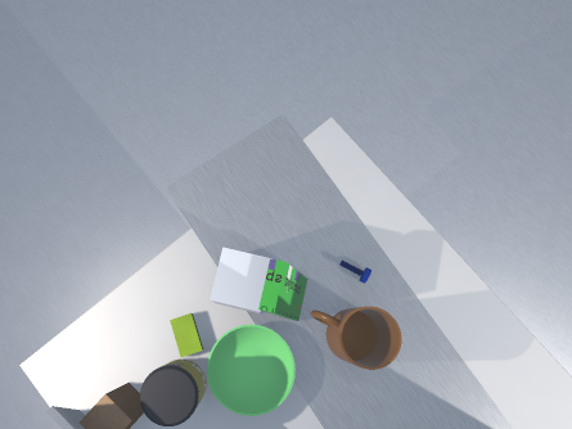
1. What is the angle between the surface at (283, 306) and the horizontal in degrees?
71
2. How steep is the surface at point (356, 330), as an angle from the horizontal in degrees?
0
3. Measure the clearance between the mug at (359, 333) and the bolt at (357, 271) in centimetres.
3.9
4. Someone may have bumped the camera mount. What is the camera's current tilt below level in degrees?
76
